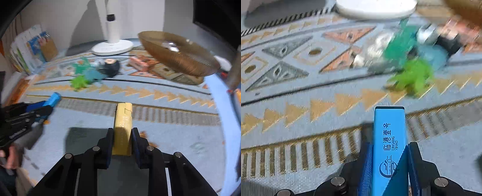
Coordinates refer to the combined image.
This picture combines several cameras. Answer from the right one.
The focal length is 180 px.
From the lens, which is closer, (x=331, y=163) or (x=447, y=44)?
(x=331, y=163)

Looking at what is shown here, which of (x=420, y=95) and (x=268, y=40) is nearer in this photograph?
(x=420, y=95)

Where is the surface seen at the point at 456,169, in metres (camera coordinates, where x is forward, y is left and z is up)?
(0.124, -0.076, -0.059)

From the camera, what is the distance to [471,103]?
6.54 inches

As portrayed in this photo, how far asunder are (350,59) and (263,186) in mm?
168

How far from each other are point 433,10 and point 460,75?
202 millimetres

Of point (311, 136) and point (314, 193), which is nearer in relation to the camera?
point (314, 193)

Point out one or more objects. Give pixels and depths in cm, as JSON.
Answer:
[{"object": "woven patterned cloth", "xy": [279, 87], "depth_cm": 19.1}, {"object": "glossy blue box", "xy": [390, 154], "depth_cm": 11.2}]

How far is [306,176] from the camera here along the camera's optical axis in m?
0.128

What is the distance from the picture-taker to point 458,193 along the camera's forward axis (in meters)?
0.060

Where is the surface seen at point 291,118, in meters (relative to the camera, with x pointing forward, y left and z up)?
(0.164, 0.068, -0.019)

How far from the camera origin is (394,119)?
0.129 meters

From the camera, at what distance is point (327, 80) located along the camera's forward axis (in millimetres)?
194

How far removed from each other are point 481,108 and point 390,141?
0.388ft

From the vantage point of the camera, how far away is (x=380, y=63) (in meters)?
0.203

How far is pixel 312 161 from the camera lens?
0.136m

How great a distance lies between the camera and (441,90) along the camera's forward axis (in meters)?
0.179

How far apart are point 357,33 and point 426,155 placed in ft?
0.650
